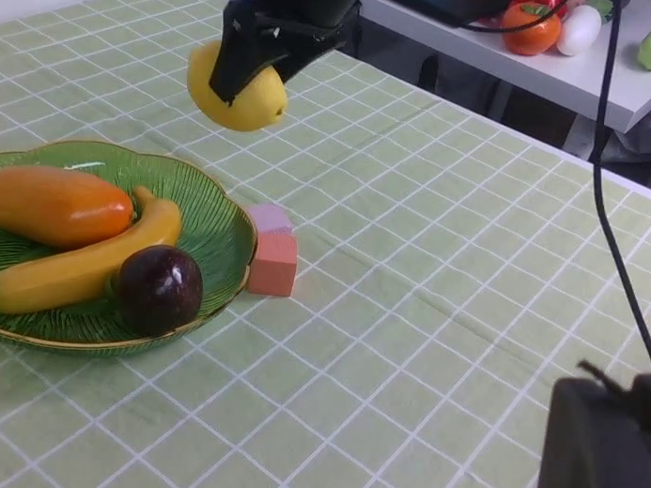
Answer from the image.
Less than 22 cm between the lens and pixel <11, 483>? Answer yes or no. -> No
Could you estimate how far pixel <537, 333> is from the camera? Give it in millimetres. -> ~678 mm
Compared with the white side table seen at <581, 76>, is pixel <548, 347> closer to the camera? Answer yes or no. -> Yes
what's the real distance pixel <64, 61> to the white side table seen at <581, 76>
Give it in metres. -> ~0.654 m
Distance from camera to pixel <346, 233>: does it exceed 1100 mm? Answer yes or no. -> No
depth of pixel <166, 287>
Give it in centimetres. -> ~56.2 cm
